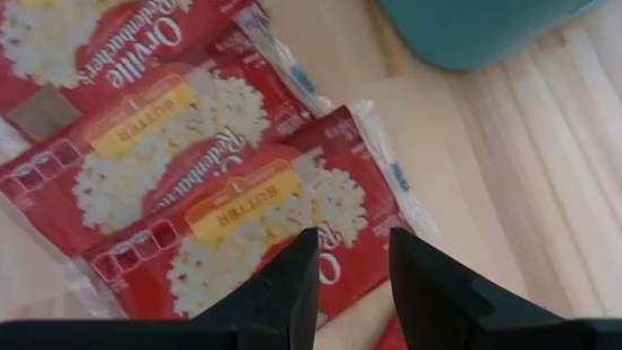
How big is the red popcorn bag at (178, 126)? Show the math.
Actual size ≈ 15.4 cm
Edge pixels: (27, 217), (274, 70)
Size in pixels = √((274 − 27)² + (217 − 70)²) = 287 px
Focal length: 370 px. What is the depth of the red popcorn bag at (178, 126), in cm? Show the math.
Depth = focal length × actual size ÷ size in pixels = 370 × 15.4 ÷ 287 = 19.9 cm
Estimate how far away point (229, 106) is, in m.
0.22
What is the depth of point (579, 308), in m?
0.24
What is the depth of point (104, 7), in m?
0.21
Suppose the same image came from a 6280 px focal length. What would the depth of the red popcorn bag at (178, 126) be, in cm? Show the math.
Depth = focal length × actual size ÷ size in pixels = 6280 × 15.4 ÷ 287 = 337.0 cm
